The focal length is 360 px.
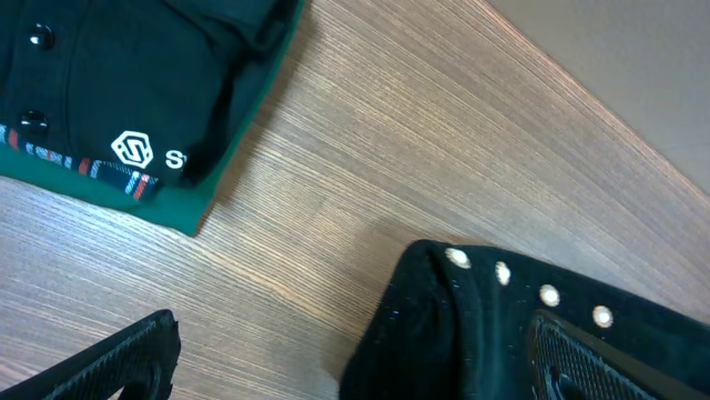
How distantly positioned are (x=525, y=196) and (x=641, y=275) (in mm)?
210

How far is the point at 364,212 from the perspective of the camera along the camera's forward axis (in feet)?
1.14

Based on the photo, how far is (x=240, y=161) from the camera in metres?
0.31

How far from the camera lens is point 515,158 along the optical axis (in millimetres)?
403

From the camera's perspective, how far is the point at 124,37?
7.84 inches

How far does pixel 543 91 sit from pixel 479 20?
11.1 cm

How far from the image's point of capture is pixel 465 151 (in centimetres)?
38.3

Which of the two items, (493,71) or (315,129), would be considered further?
(493,71)

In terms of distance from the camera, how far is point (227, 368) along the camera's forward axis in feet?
1.00

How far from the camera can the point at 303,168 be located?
330 mm

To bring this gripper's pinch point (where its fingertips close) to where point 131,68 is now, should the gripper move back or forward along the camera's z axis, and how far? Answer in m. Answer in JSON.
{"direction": "forward", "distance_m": 0.105}

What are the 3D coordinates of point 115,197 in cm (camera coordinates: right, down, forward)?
(-17.4, -0.3, 26.0)

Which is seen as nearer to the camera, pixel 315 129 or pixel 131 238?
pixel 131 238

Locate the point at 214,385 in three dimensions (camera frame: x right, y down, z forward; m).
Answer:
(-0.119, 0.155, 0.300)

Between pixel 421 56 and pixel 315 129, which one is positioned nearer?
pixel 315 129

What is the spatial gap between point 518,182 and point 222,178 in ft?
1.02

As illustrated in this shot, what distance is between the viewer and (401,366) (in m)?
0.31

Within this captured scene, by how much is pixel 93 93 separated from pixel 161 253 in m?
0.14

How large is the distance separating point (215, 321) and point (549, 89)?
1.425 ft

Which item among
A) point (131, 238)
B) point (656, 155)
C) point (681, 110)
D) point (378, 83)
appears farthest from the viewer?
point (656, 155)

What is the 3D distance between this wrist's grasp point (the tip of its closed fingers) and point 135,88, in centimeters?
18.9

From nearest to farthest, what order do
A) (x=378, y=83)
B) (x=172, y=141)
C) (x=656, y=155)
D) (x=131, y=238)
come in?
1. (x=172, y=141)
2. (x=131, y=238)
3. (x=378, y=83)
4. (x=656, y=155)

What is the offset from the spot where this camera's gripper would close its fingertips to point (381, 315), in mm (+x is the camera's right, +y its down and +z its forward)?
(24, 71, 235)

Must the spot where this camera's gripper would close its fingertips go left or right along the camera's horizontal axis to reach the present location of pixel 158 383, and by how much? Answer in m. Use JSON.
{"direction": "left", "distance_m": 0.047}

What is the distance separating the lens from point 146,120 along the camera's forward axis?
0.20 meters

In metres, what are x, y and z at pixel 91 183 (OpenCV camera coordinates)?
(-0.186, -0.012, 0.251)

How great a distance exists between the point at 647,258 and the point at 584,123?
0.648 feet
